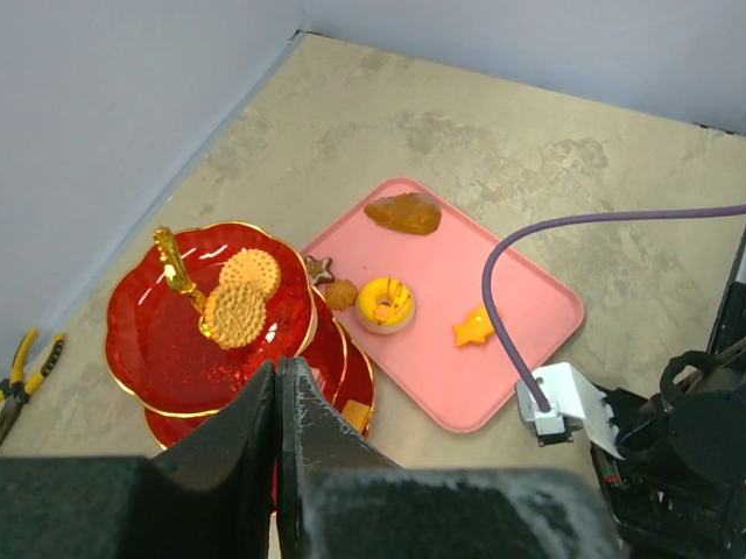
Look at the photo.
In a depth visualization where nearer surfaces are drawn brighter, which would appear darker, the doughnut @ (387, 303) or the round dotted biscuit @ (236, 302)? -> the doughnut
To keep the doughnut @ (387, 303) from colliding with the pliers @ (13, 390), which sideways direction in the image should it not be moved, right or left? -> left
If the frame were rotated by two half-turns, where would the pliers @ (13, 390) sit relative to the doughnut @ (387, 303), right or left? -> left
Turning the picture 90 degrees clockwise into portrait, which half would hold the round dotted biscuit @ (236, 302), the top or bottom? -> top
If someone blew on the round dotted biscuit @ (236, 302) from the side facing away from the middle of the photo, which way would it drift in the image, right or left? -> right
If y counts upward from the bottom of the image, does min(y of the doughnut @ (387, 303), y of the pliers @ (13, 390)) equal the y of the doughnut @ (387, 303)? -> no
